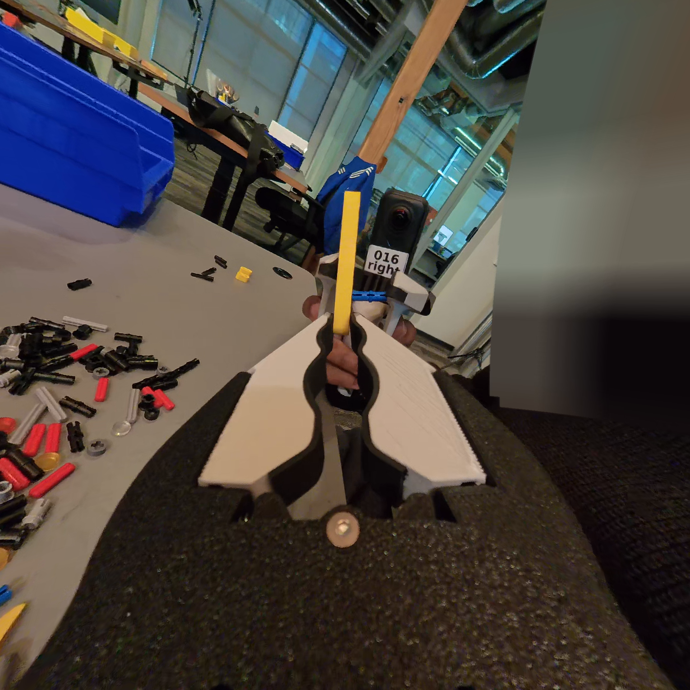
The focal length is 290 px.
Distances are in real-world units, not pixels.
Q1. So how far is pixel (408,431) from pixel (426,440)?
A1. about 0.5 cm

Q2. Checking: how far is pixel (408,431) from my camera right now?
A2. about 7.5 cm

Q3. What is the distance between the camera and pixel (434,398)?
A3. about 8.5 cm

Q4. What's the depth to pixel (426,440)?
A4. about 7.3 cm

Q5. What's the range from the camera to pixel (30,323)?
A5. about 17.3 cm

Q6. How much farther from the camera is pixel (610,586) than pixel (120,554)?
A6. about 9.2 cm

